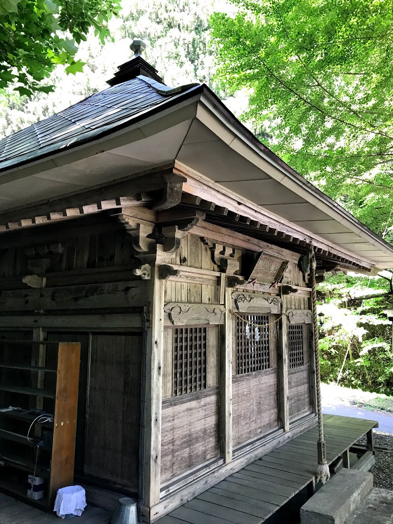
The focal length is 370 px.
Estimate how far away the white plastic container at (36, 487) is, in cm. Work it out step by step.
Edge pixels: (34, 475), (34, 500)
Physical size ≈ 27.0 cm
Size in pixels = 500 − 475 = 25 px
Distance from the camera = focal length × physical size / size in pixels = 370 × 27.0 / 25 = 399.6 cm
